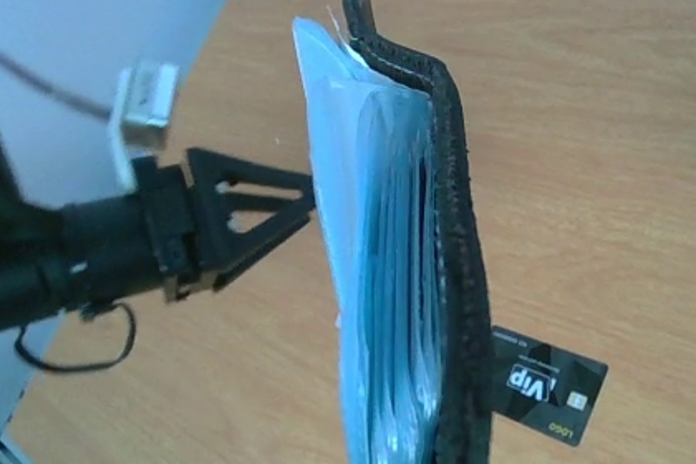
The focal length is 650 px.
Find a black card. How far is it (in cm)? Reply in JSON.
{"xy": [546, 386], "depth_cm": 41.2}
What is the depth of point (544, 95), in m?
0.488
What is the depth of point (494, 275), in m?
0.458
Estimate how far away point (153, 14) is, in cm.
77.8
